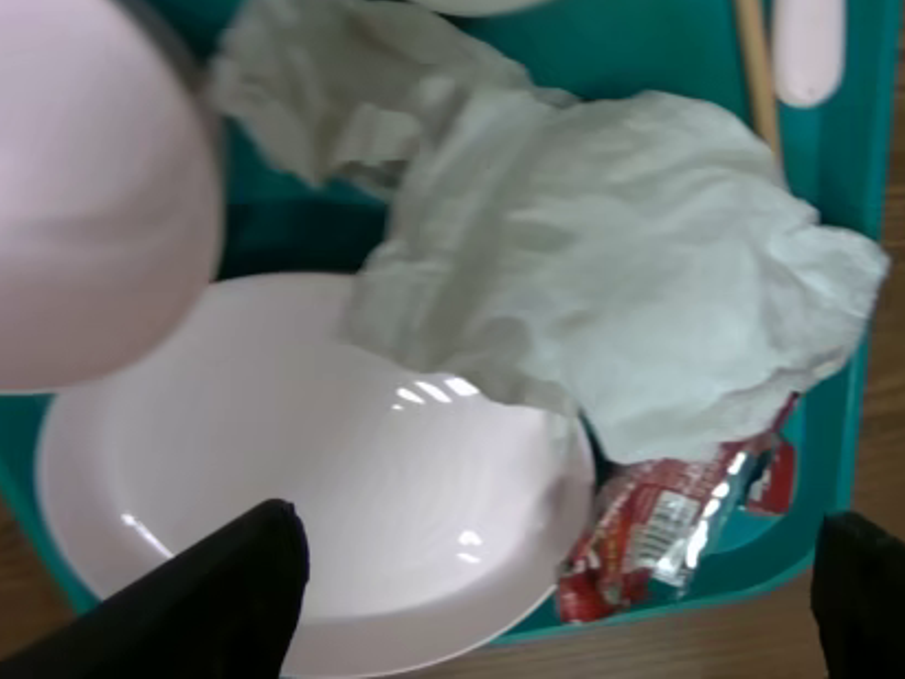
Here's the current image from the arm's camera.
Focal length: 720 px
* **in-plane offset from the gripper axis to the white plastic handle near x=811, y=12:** 7.3 centimeters to the right / 5.3 centimeters up
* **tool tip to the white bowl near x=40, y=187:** 19.1 centimeters
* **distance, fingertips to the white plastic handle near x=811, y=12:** 17.4 centimeters
